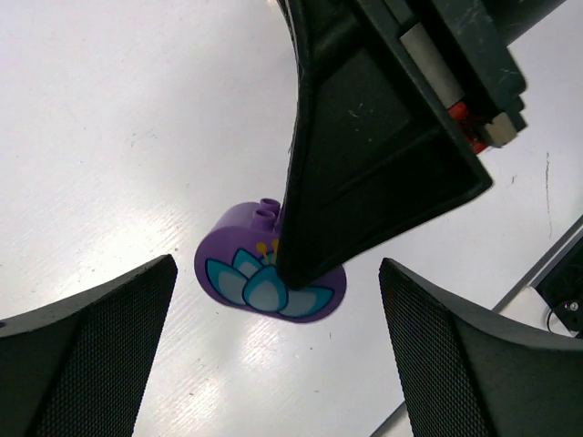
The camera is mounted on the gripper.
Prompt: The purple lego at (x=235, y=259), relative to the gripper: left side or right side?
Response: Left

